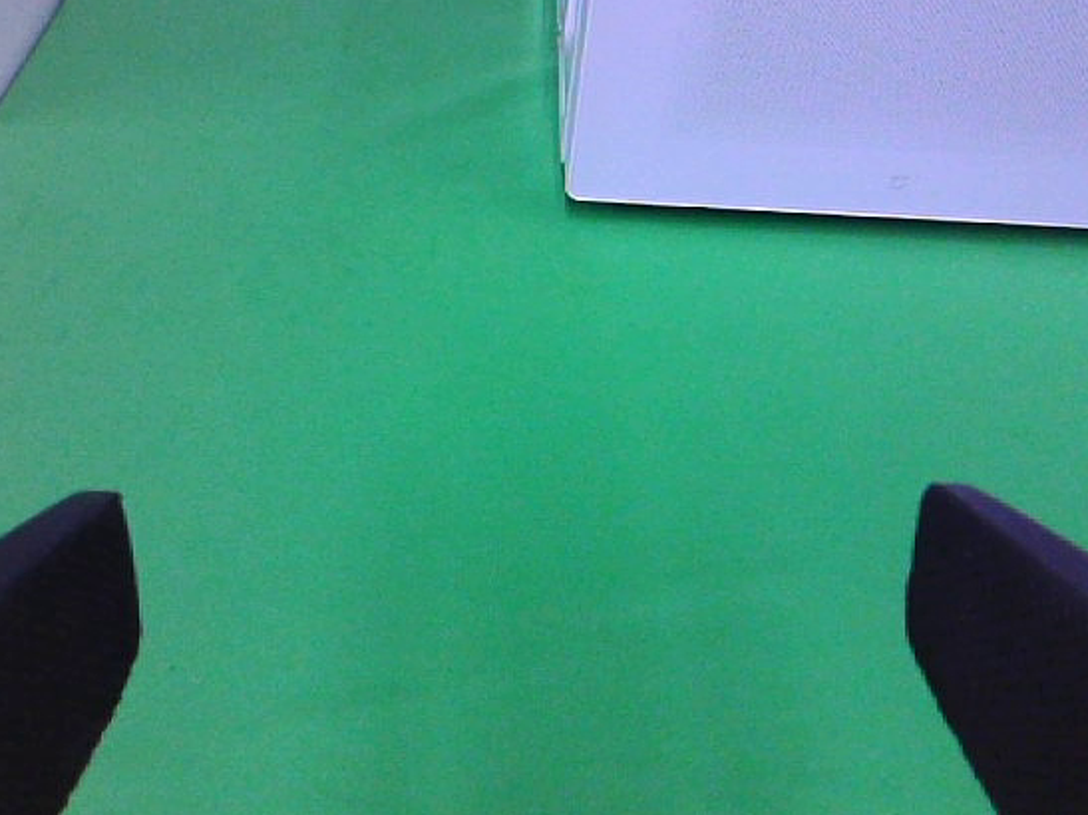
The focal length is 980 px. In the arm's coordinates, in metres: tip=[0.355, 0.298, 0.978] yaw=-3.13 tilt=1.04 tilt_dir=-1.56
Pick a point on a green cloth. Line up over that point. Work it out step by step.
Green cloth: at (392, 390)
Where the gripper would land: below the picture
Error right in the picture ~ -0.052 m
Error up in the picture ~ 0.188 m
Picture right, in the arm's axes = (cos(yaw), sin(yaw)) = (cos(-3.13), sin(-3.13)) = (-1.000, -0.012)
Picture up, in the arm's axes = (-sin(yaw), cos(yaw)) = (0.012, -1.000)
Move = error right * picture right + error up * picture up = -0.052 * (-1.000, -0.012) + 0.188 * (0.012, -1.000) = (0.054, -0.187) m
Target = tip + move = (0.355, 0.298) + (0.054, -0.187) = (0.409, 0.111) m
Distance to move = sqrt(0.054**2 + (-0.187)**2) = 0.195 m
Already lined up (within 0.02 m)? 0.195 >= 0.02, so no
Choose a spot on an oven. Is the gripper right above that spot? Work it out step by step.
Oven: at (854, 50)
Where the gripper would land: below the picture
Error right in the picture ~ 0.145 m
Error up in the picture ~ 0.305 m
Picture right, in the arm's axes = (cos(yaw), sin(yaw)) = (cos(-3.13), sin(-3.13)) = (-1.000, -0.012)
Picture up, in the arm's axes = (-sin(yaw), cos(yaw)) = (0.012, -1.000)
Move = error right * picture right + error up * picture up = 0.145 * (-1.000, -0.012) + 0.305 * (0.012, -1.000) = (-0.141, -0.307) m
Target = tip + move = (0.355, 0.298) + (-0.141, -0.307) = (0.214, -0.009) m
Distance to move = sqrt((-0.141)**2 + (-0.307)**2) = 0.338 m
Lined up (within 0.02 m)? 0.338 >= 0.02, so no
